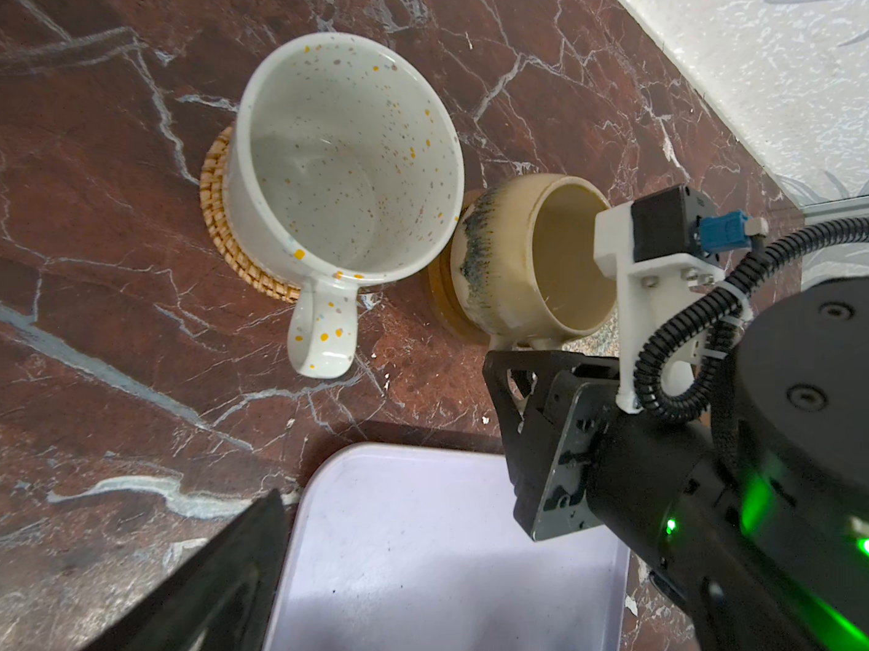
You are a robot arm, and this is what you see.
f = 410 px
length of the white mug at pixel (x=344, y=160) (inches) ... 5.3
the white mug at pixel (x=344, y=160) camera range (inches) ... 9.4
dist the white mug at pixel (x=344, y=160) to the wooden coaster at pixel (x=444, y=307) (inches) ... 4.2
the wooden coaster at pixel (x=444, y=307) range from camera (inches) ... 11.1
